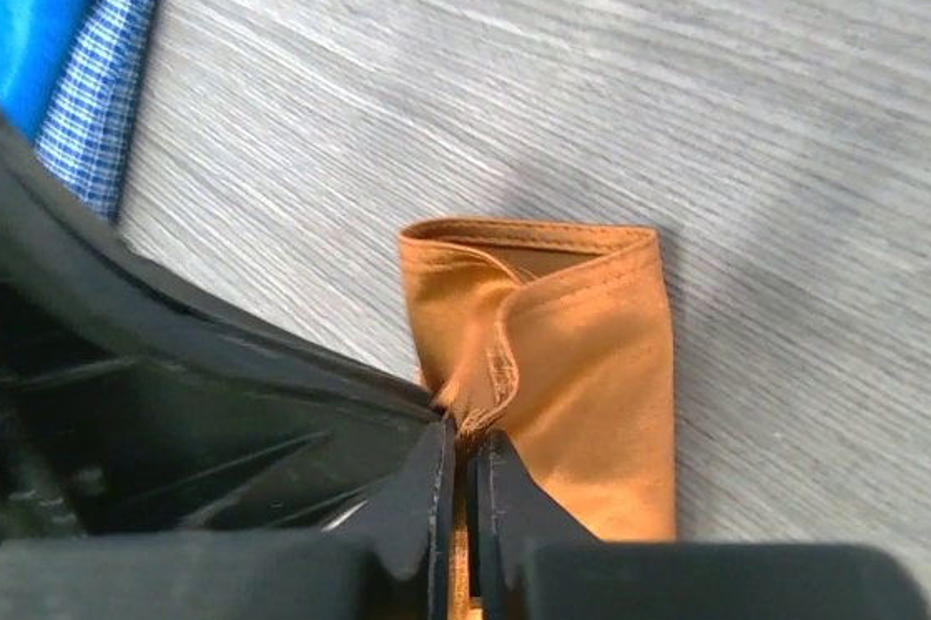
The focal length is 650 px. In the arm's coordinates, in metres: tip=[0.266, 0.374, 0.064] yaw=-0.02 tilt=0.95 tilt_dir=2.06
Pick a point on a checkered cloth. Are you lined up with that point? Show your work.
Checkered cloth: at (83, 142)
Where the gripper would land if lowered straight down: (567, 416)
Gap right in the image ≈ -0.223 m
Gap up in the image ≈ 0.104 m
Image right, in the arm's axes = (cos(yaw), sin(yaw)) = (cos(-0.02), sin(-0.02)) = (1.000, -0.020)
Image up, in the arm's axes = (-sin(yaw), cos(yaw)) = (0.020, 1.000)
Move = gap right × image right + gap up × image up = -0.223 × (1.000, -0.020) + 0.104 × (0.020, 1.000) = (-0.221, 0.108) m
Goal = tip + move = (0.266, 0.374) + (-0.221, 0.108) = (0.045, 0.482) m
Distance to move = √((-0.221)² + 0.108²) = 0.246 m
Lined up (within 0.02 m)? 0.246 ≥ 0.02, so no
